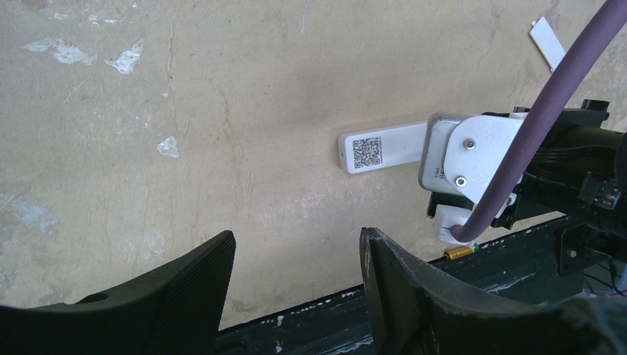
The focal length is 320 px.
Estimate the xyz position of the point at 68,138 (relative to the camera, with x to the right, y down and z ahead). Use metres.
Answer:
(-0.186, -0.031, 0.234)

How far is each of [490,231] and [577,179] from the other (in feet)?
0.744

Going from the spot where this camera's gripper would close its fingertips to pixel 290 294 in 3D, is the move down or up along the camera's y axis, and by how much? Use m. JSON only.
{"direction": "down", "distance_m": 0.091}

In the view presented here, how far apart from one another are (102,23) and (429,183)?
0.251m

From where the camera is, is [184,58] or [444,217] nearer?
[444,217]

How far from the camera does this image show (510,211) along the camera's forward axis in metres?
0.208

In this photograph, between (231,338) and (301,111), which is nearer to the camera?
(301,111)

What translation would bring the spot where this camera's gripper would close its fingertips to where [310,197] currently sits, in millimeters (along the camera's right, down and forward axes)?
(0, -8, 155)

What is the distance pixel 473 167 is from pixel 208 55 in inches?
8.30

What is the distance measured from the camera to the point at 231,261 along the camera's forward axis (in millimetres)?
139

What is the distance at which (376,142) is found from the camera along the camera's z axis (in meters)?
0.289

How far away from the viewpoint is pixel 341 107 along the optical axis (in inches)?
11.57

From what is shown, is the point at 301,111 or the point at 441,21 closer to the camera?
the point at 301,111

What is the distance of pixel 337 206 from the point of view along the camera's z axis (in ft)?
1.030

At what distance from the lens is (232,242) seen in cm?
14.2

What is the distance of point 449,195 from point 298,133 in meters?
0.152

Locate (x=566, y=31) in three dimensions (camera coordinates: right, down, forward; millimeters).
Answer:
(282, -169, 357)

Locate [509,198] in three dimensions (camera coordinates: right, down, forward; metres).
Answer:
(0.124, 0.012, 0.204)

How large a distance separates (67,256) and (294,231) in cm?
18.6

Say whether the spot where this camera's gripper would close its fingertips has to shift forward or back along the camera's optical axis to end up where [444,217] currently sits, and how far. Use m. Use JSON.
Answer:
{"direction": "forward", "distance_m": 0.019}

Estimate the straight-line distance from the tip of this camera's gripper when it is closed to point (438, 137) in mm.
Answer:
86

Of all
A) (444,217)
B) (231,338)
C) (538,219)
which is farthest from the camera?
(538,219)

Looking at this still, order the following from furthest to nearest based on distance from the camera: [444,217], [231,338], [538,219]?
[538,219]
[231,338]
[444,217]

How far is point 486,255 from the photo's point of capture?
0.387 metres

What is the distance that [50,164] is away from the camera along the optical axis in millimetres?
234

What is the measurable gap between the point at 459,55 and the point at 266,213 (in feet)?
0.819

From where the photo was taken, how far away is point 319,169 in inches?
11.82
